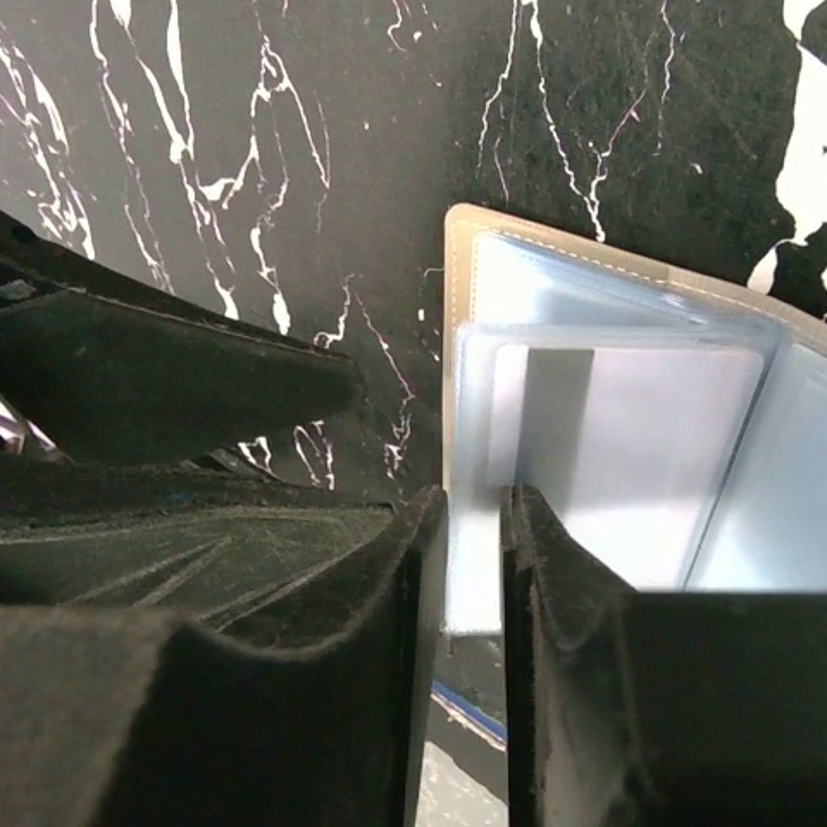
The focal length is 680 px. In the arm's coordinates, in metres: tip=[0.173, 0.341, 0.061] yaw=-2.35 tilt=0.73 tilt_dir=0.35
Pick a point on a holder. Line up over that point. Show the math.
Holder: pixel (646, 448)
Spot straight below the gripper: (479, 491)
Offset right in the image ≈ 0.026 m
Offset up in the image ≈ 0.008 m
Image right, in the arm's axes = (cos(yaw), sin(yaw)) = (cos(-2.35), sin(-2.35)) = (-0.703, -0.711)
Image up, in the arm's axes = (-sin(yaw), cos(yaw)) = (0.711, -0.703)
Move = offset right * image right + offset up * image up = 0.026 * (-0.703, -0.711) + 0.008 * (0.711, -0.703) = (-0.013, -0.024) m
New position = tip + move = (0.173, 0.341) + (-0.013, -0.024) = (0.160, 0.317) m
Distance to move = sqrt((-0.013)^2 + (-0.024)^2) = 0.027 m
Lined up before the move (within 0.02 m)? 0.027 >= 0.02, so no
